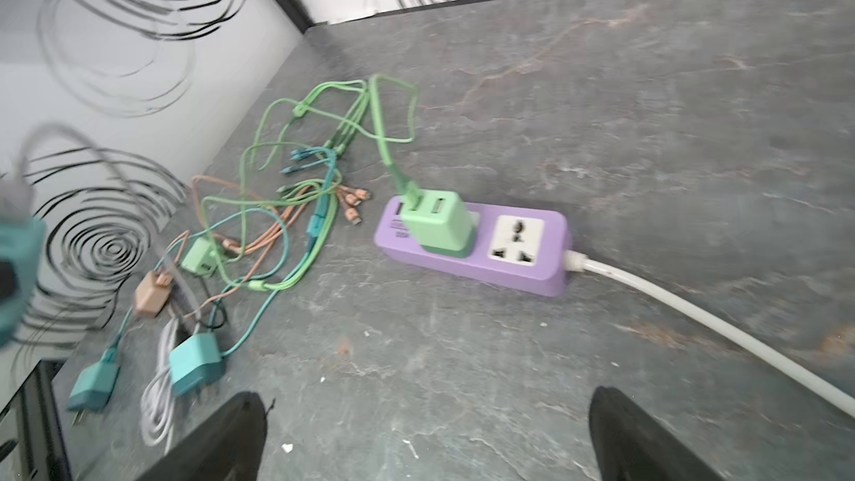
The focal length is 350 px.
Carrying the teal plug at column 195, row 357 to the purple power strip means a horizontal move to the right in the frame.
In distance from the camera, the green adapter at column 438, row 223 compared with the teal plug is closer.
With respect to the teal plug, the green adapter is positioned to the right in the frame.
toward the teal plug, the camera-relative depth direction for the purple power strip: farther
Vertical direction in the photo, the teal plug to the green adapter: up.
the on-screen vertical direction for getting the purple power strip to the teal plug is down
